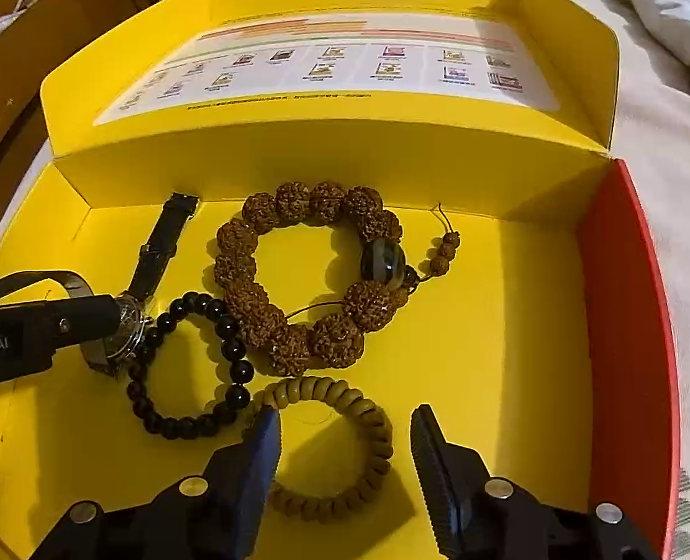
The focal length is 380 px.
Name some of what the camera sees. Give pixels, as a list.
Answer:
- tan ridged-bead bracelet [333, 449]

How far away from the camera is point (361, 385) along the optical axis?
146 millimetres

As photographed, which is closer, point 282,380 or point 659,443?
point 659,443

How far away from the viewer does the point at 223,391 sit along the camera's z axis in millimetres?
152

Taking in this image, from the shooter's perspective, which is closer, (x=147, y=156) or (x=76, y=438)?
(x=76, y=438)

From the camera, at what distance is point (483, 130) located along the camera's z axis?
0.476 feet

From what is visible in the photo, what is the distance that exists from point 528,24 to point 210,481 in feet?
1.171

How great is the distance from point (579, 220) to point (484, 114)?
0.236 ft

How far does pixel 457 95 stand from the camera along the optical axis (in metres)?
0.162

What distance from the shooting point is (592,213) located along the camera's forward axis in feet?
0.507

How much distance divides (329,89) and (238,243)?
0.287ft

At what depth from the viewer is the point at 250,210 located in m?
0.180

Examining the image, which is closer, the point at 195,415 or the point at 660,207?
the point at 195,415

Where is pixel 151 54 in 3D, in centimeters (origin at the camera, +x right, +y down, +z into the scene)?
(-16.4, -20.0, 26.1)

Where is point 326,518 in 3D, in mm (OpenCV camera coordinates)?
(-6, 84, 118)

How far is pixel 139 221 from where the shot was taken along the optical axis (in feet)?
0.720

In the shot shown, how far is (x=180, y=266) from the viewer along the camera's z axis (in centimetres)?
19.3

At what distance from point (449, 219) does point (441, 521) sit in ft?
0.469
